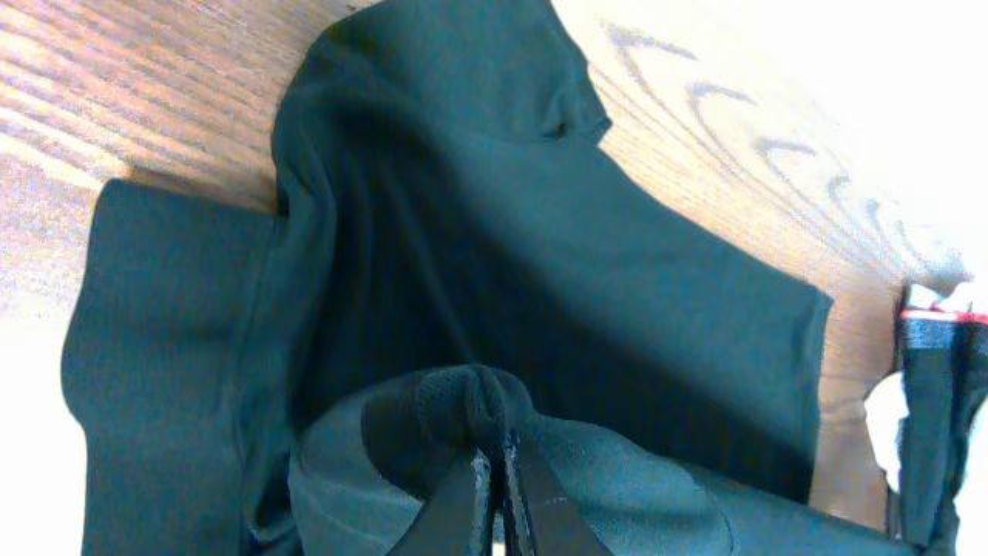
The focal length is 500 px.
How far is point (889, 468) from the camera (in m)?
0.572
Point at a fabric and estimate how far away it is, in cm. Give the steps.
Position in the image: (465, 244)
Edge pixels: (79, 302), (718, 238)
Size in pixels = √((718 - 79)² + (302 - 238)²) = 642 px
Actual size ≈ 45.1 cm
Distance from the camera = focal length × actual size / size in pixels = 500 × 45.1 / 642 = 35.1 cm
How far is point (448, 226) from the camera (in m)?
0.320
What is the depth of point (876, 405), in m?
0.578
